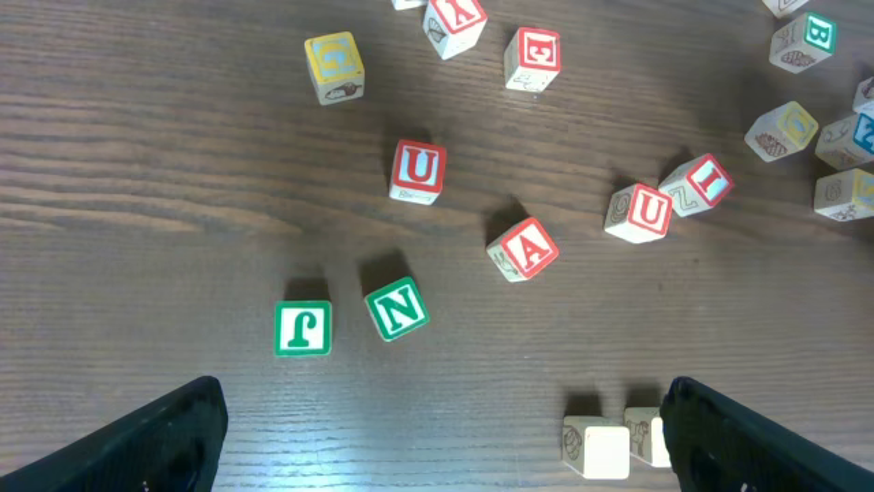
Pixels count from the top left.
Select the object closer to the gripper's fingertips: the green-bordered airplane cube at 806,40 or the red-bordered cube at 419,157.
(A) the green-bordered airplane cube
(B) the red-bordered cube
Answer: B
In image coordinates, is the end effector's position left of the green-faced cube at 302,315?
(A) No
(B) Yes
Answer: A
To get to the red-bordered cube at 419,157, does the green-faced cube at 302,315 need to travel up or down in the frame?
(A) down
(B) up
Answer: B
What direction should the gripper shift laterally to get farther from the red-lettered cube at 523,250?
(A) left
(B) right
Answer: A
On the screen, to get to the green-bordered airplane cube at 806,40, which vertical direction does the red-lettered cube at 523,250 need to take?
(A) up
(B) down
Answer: A
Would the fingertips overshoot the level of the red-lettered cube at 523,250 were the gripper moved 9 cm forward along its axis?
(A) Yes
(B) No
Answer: B
